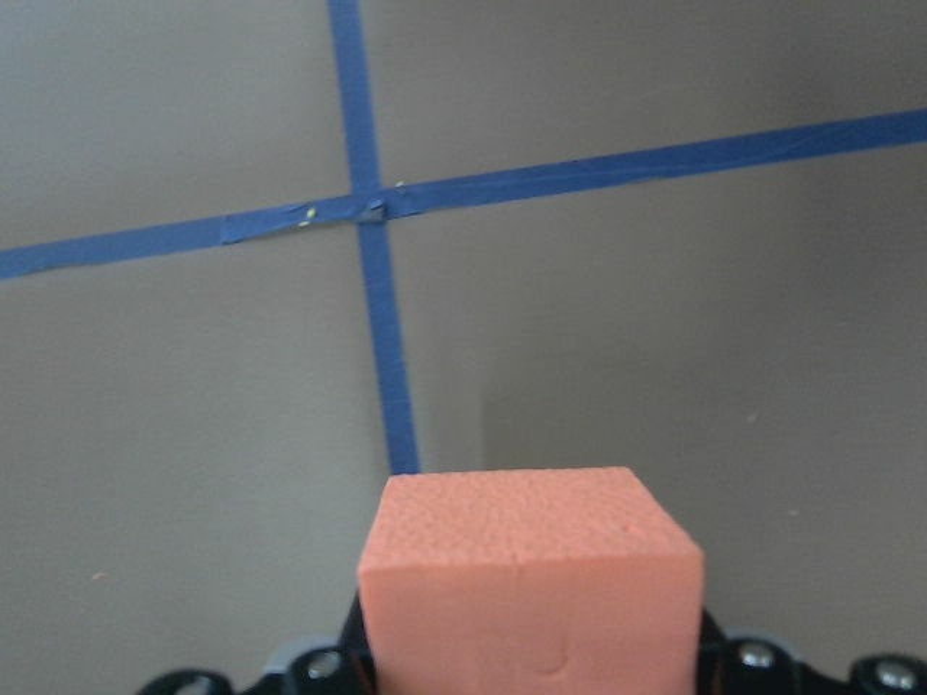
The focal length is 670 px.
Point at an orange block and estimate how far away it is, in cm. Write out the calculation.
Location: (513, 582)
Opposite edges: (359, 581), (701, 581)
Size in the image = 701 - 359 = 342 px
Physical size ≈ 5.9 cm
Depth = focal length * physical size / size in the image = 670 * 5.9 / 342 = 11.6 cm
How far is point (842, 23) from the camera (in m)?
0.206
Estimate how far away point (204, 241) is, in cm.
22.4
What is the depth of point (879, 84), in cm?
20.6
